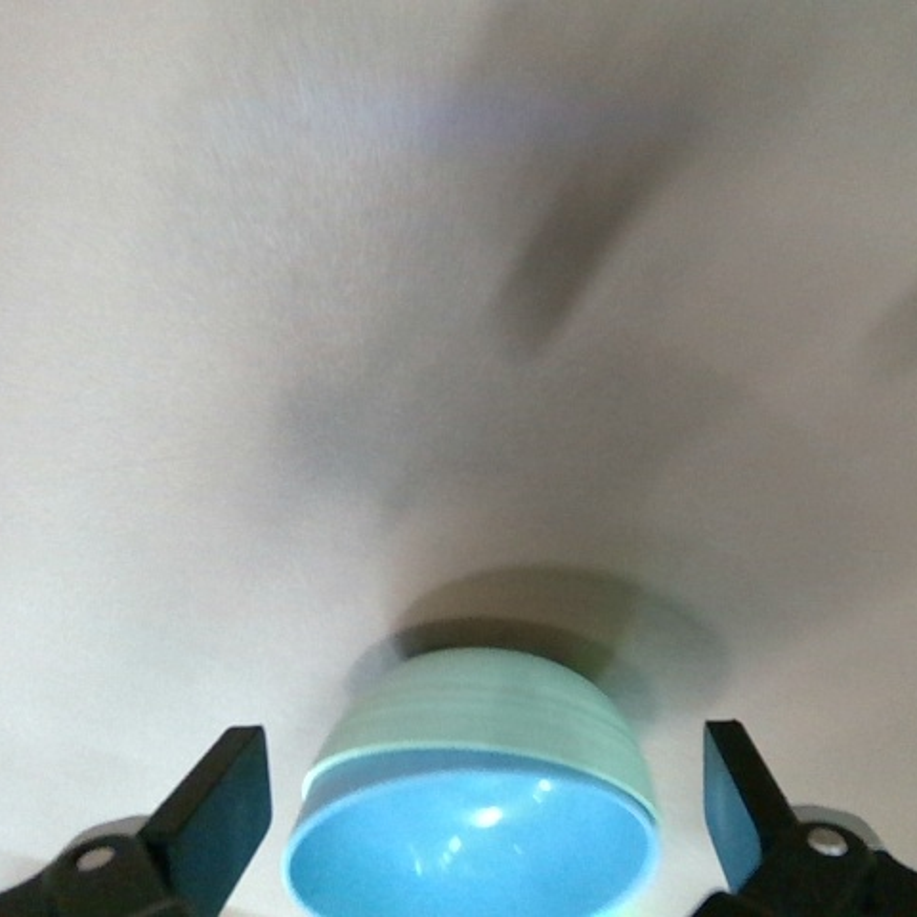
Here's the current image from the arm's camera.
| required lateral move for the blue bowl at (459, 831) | left |
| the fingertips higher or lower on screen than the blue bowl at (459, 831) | higher |
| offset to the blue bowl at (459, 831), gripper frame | 2.2 cm left, then 12.2 cm down, then 14.9 cm forward |
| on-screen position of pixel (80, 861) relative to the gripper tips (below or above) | below |
